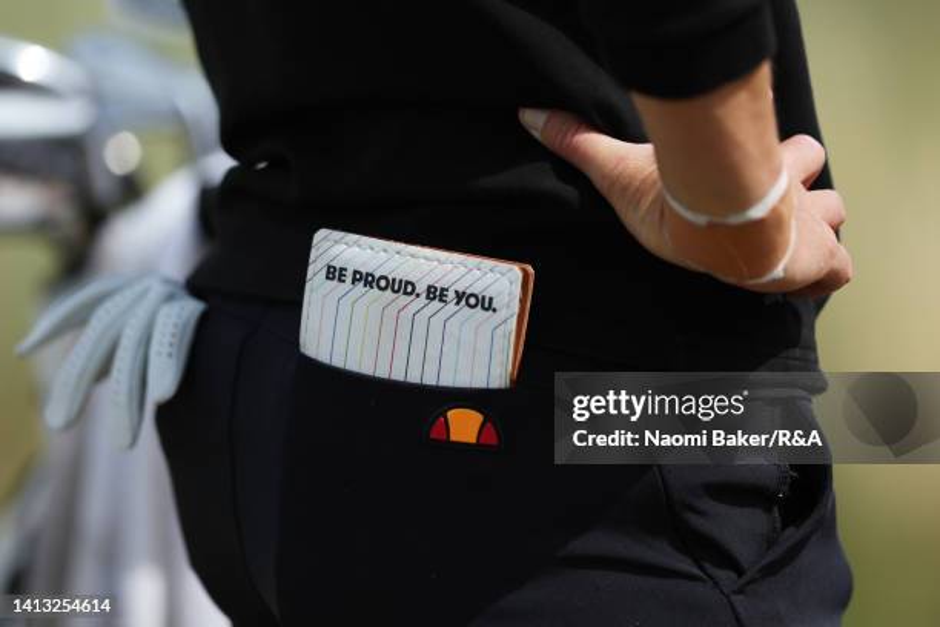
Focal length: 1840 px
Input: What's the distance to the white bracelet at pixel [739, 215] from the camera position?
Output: approx. 88.9 cm
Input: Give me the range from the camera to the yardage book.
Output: approx. 101.2 cm
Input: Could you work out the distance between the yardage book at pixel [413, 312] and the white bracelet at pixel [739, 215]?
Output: approx. 20.8 cm
